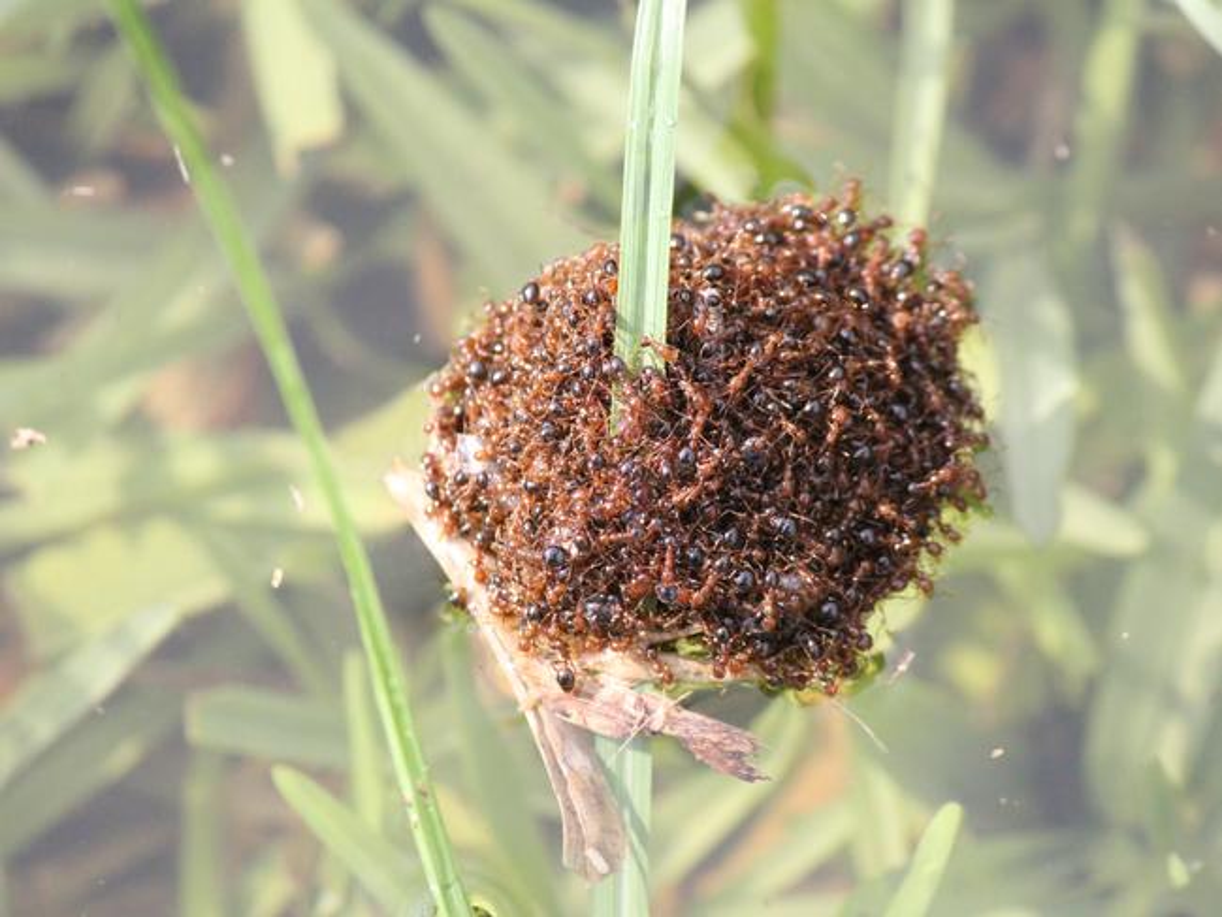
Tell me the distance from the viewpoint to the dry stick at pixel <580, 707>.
20 cm.
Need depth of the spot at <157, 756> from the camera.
26 cm.
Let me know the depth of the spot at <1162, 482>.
25 cm.
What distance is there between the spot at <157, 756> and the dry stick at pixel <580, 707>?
8 cm.
